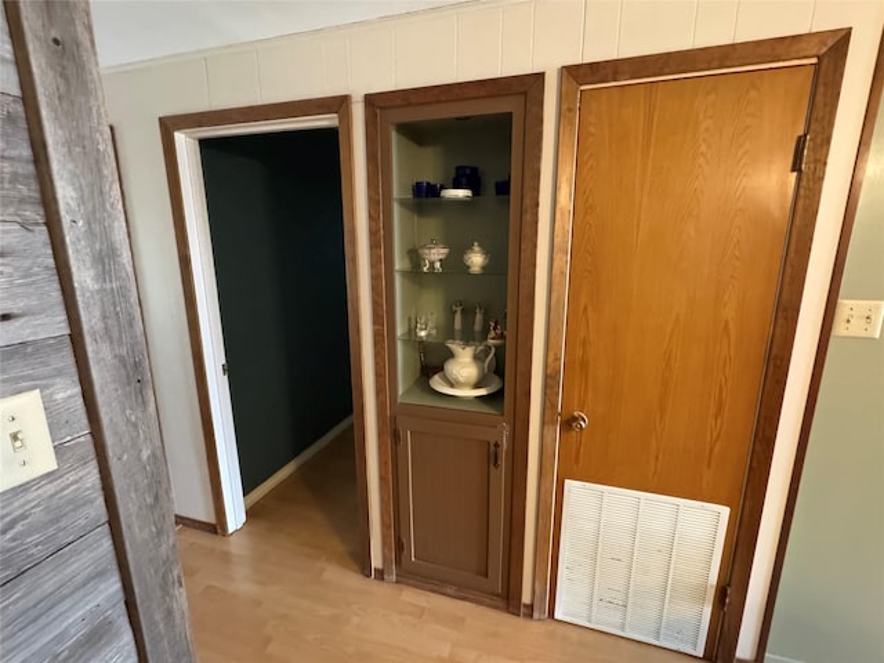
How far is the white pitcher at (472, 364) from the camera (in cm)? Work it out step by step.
Edges: (443, 364), (490, 364)
True span ≈ 19.4 cm
Apparent span = 490 − 443 = 47 px
Focal length ≈ 440 px
Depth = focal length × true span / apparent span = 440 × 19.4 / 47 = 181.6 cm
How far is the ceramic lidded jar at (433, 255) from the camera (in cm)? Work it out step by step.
Edges: (417, 250), (449, 250)
True span ≈ 13.4 cm
Apparent span = 449 − 417 = 32 px
Depth = focal length × true span / apparent span = 440 × 13.4 / 32 = 184.2 cm
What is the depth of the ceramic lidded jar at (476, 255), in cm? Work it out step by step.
Edges: (486, 251), (467, 270)
True span ≈ 10.6 cm
Apparent span = √((486 − 467)² + (270 − 251)²) = 27 px
Depth = focal length × true span / apparent span = 440 × 10.6 / 27 = 172.7 cm
